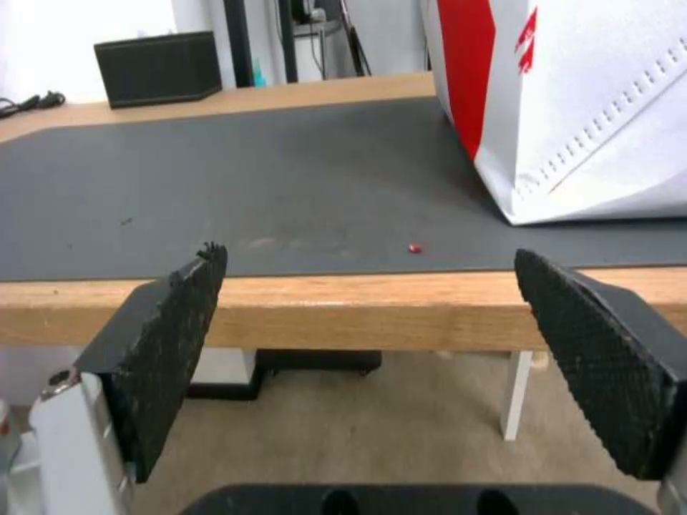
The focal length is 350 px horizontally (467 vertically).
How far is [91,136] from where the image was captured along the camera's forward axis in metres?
0.523

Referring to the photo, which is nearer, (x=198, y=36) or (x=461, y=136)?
(x=461, y=136)

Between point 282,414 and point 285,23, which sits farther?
point 285,23

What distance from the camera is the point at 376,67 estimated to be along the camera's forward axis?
2814 millimetres

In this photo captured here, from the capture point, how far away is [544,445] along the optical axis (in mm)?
974

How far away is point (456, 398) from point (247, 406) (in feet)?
2.244

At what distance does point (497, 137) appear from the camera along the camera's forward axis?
0.739ft

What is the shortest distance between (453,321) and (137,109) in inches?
29.36

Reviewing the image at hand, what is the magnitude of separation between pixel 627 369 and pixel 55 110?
3.449 ft

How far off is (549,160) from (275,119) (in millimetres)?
390

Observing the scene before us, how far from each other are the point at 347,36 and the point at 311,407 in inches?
84.08

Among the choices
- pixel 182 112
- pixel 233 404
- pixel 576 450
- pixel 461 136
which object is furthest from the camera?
pixel 233 404

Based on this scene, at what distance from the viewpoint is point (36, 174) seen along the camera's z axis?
40.0 centimetres

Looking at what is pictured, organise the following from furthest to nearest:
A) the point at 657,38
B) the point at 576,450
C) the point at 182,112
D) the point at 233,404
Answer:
the point at 233,404 > the point at 576,450 > the point at 182,112 > the point at 657,38

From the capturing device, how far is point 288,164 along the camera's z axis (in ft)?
1.149

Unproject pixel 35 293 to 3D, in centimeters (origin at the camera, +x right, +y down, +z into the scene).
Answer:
(-19.8, 1.9, 22.1)

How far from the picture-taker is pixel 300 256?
8.75 inches

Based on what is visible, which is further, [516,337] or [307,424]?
[307,424]

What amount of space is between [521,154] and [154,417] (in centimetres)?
21.8

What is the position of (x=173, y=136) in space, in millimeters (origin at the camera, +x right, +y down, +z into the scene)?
(-237, -121, 480)

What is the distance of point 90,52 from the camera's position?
82.0 cm

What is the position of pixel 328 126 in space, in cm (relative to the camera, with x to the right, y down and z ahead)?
(-2.2, -12.3, 44.9)

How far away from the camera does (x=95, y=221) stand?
11.35 inches
